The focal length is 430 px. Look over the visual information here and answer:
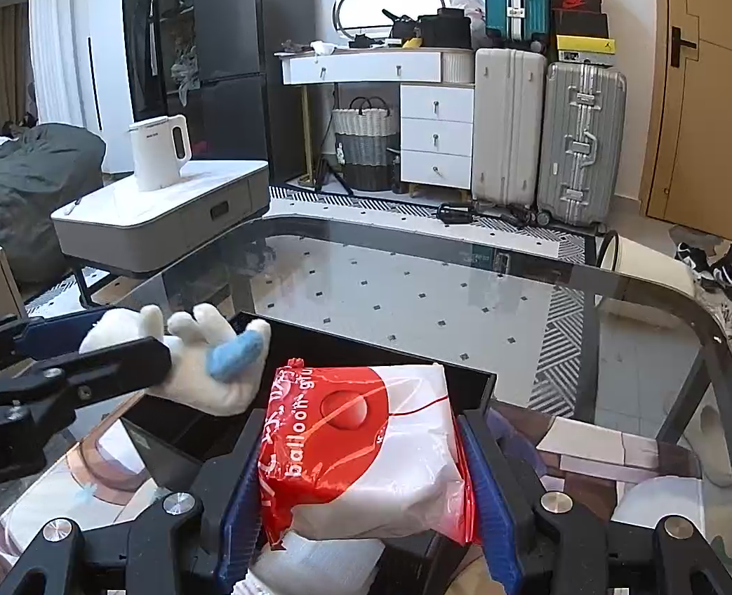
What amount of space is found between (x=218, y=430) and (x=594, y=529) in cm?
25.8

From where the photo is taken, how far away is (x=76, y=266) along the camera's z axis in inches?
47.99

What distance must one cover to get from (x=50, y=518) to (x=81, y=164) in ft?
6.04

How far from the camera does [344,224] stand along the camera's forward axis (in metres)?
0.64

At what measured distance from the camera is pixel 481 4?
1.65 metres

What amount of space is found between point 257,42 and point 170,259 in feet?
4.85

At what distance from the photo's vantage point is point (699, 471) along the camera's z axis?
0.23 metres

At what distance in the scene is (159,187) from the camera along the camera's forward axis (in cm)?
123.3

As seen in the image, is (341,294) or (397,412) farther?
(341,294)

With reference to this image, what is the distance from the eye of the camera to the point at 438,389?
0.365 ft

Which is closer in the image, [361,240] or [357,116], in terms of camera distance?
[361,240]

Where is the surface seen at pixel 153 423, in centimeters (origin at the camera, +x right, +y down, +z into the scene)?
(-12.4, 7.2, 22.1)

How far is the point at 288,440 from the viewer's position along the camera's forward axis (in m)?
0.10

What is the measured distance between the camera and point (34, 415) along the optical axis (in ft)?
0.31

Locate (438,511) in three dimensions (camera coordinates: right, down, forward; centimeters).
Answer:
(1.6, 4.8, 8.8)

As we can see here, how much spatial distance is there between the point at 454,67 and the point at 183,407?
1.86 metres

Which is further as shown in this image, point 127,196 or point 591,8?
point 591,8
